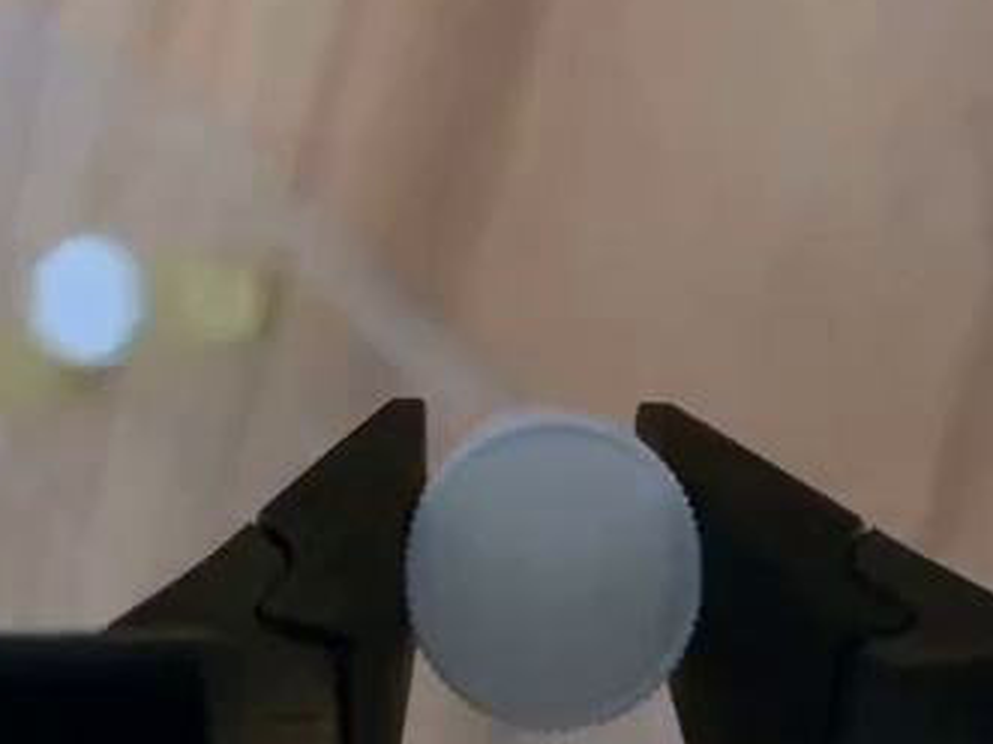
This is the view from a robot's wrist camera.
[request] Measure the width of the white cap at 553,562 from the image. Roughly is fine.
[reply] 23 millimeters, roughly.
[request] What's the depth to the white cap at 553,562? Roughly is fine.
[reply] 74 millimeters.
